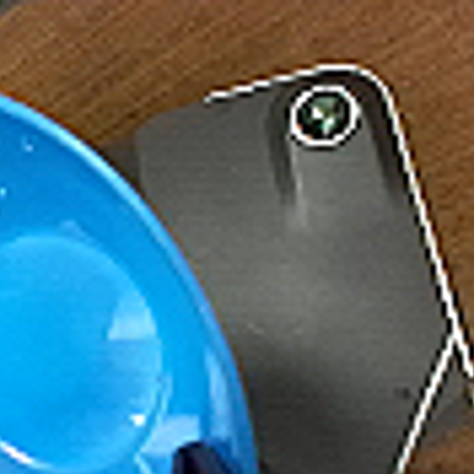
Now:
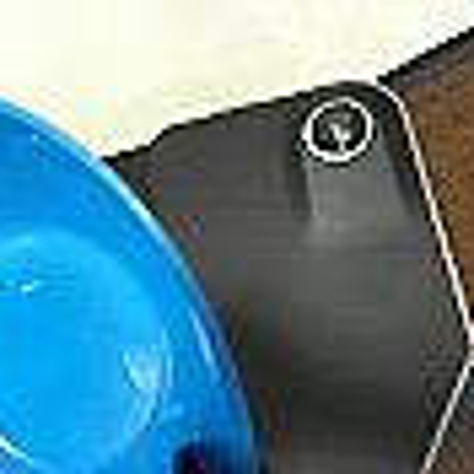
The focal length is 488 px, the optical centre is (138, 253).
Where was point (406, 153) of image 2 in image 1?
[390, 137]
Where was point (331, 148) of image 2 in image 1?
[314, 132]
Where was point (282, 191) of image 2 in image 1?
[267, 177]
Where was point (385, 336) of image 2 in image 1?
[368, 321]
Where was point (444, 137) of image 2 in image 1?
[428, 121]
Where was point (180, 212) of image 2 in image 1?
[165, 199]
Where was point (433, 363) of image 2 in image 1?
[415, 347]
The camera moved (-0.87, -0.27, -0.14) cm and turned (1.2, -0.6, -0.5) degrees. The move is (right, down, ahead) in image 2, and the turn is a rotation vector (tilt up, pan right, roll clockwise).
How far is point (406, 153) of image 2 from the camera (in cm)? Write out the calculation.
Same point in image 1: (390, 137)
Lens distortion: small
Corrected for the turn = (390, 137) rotated by (-1.2, 0.6, 0.5) degrees = (396, 149)
Parallax in x = 396 - 406 = -10 px
Pixels from centre = 396 - 138 = 258 px
Depth = (focal length · move right - pixels from centre · move ahead) / parallax = (488 · (-0.87) - 258 · (-0.14)) / (-10) = (-424.56 - (-36.12)) / (-10) = -388.44 / (-10) = 38.8 cm
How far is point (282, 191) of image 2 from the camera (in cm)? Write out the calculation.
Same point in image 1: (267, 177)
Lens distortion: small
Corrected for the turn = (267, 177) rotated by (-1.2, 0.6, 0.5) degrees = (273, 188)
Parallax in x = 273 - 282 = -9 px, too small to triangulate
Estimated depth ≈ 42.7 cm
